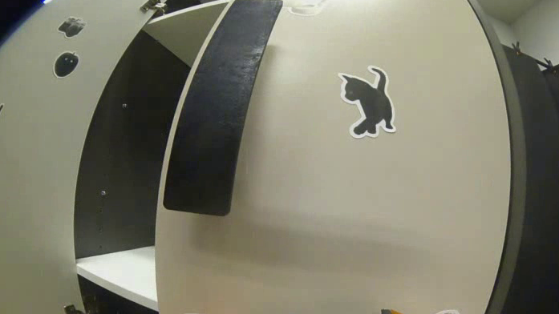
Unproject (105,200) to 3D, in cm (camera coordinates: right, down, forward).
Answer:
(-29.7, 6.1, 35.7)

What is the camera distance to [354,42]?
186mm

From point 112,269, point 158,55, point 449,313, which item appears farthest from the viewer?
point 158,55

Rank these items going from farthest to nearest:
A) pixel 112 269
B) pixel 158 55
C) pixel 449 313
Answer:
pixel 158 55 > pixel 112 269 > pixel 449 313

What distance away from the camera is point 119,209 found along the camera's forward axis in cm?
39.1

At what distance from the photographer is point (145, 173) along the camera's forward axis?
1.524 feet

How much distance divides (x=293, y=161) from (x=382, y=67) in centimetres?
11.0

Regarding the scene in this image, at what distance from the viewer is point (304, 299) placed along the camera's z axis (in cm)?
14.2

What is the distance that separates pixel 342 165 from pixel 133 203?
16.78 inches

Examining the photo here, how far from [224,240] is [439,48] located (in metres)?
0.253

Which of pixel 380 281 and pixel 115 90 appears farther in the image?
pixel 115 90

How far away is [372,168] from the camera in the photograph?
0.524 feet

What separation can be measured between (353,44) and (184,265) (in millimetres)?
226

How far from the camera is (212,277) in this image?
5.91 inches

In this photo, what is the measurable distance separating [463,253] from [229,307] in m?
0.177

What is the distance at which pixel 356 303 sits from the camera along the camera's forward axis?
13.8 centimetres

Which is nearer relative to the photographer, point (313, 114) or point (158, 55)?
point (313, 114)

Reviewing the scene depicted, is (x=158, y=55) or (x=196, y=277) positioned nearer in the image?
(x=196, y=277)

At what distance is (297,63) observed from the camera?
18.2 cm

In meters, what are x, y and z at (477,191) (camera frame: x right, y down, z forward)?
(0.148, 0.021, 0.150)

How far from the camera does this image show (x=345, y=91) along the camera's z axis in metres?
0.174

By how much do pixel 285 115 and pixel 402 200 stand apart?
0.101m

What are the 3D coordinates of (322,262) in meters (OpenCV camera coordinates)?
(0.027, 0.075, 0.148)
